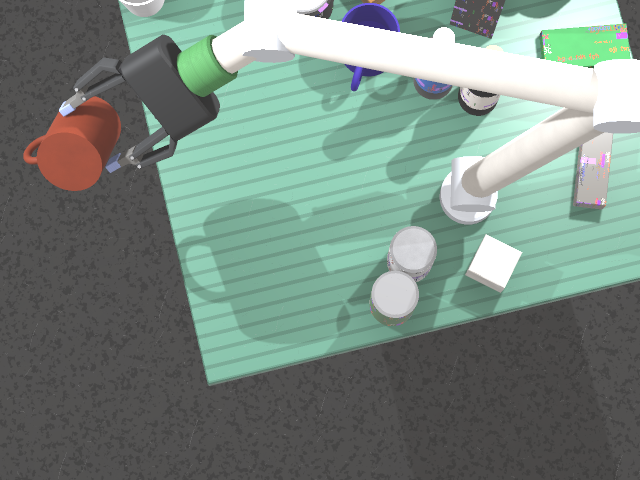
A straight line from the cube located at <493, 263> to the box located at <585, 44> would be 0.36m long.
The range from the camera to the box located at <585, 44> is 2.47m.
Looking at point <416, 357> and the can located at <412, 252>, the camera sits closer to the can located at <412, 252>.
